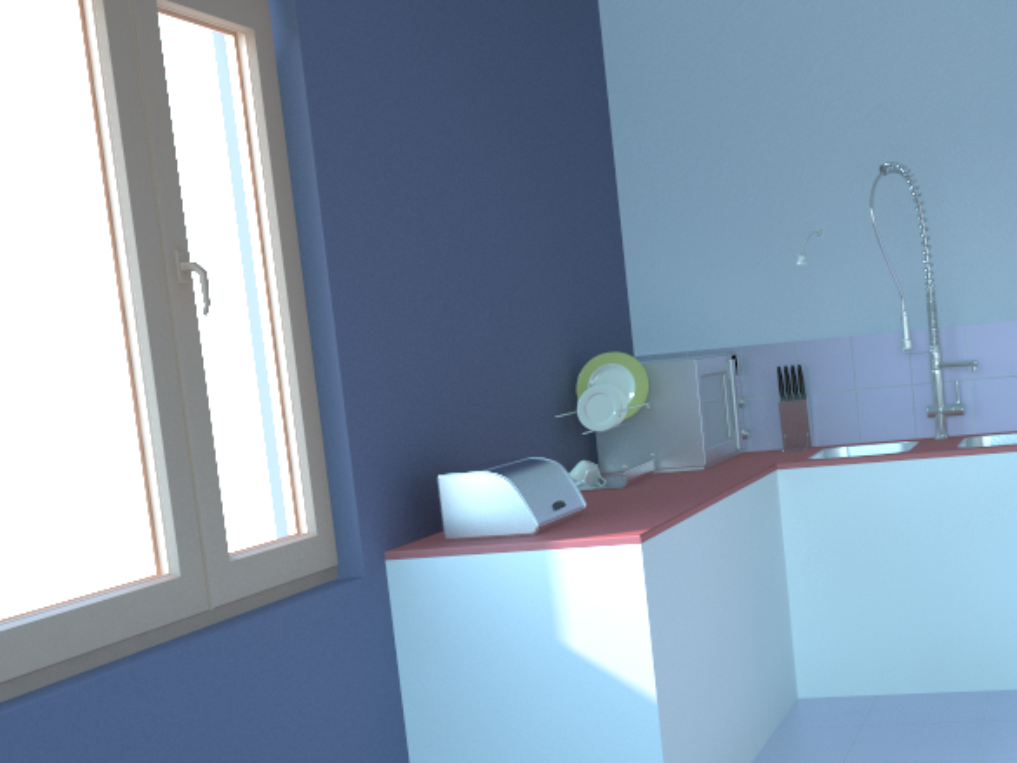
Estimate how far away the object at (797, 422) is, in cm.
532.2
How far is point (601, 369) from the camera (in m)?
4.720
